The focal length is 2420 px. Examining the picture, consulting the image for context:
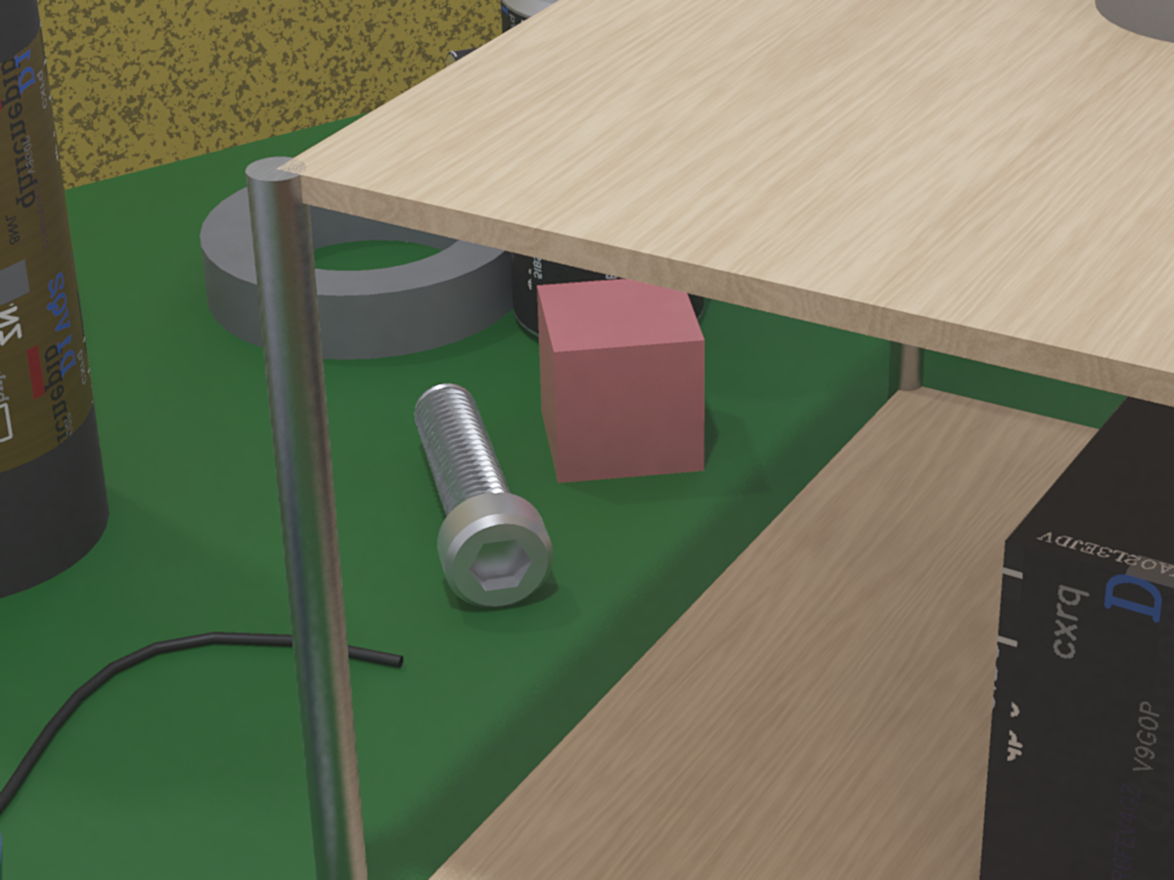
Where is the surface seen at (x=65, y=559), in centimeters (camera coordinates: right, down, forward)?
(-15.2, 3.5, 70.3)

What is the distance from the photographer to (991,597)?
2.201 feet

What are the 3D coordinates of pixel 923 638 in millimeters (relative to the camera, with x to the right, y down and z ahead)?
(91, 54, 654)

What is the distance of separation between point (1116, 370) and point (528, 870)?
246 millimetres

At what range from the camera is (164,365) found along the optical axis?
81.4cm

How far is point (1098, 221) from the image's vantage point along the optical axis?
0.423 meters

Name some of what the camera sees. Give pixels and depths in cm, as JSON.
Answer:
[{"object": "cube", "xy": [620, 379], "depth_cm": 72.7}]

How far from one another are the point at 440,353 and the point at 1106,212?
416 mm

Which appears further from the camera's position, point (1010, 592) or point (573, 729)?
point (573, 729)

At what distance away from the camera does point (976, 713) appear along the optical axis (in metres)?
0.625

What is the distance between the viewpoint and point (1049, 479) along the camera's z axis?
2.381 feet

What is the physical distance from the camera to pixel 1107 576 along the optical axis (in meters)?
0.509

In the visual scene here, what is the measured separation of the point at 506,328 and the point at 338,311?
6.1cm

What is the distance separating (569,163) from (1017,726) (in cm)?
17.7

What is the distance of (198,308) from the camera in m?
0.851

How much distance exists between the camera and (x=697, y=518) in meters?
0.722

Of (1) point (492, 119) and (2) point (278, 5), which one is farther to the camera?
(2) point (278, 5)
